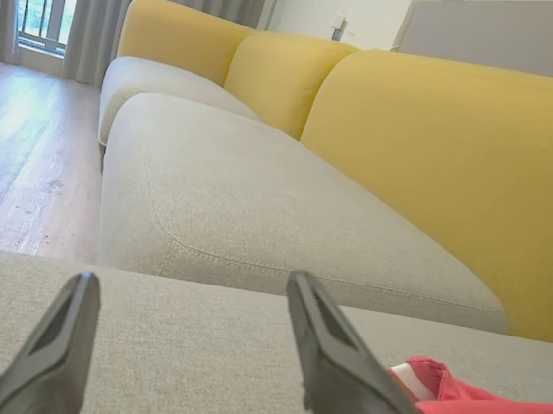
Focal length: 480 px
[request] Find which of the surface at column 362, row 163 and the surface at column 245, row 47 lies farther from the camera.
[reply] surface at column 245, row 47
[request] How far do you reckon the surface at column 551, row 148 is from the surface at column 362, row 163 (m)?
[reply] 0.51
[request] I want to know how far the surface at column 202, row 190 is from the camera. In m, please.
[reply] 0.67
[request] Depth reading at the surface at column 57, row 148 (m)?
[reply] 1.76
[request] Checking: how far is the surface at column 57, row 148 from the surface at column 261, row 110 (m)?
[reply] 0.83
